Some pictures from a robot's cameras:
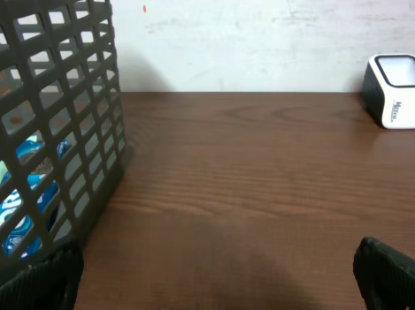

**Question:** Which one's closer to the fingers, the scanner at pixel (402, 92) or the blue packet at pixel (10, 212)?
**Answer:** Comparing the scanner at pixel (402, 92) with the blue packet at pixel (10, 212), the fingertips are nearer to the blue packet.

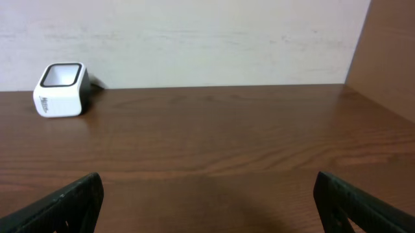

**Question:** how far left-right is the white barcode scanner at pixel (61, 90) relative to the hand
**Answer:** The left-right offset of the white barcode scanner at pixel (61, 90) with respect to the end effector is 29.0 cm to the left.

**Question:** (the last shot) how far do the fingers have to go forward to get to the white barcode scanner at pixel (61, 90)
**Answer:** The approach-axis offset between the TCP and the white barcode scanner at pixel (61, 90) is 32.6 cm.

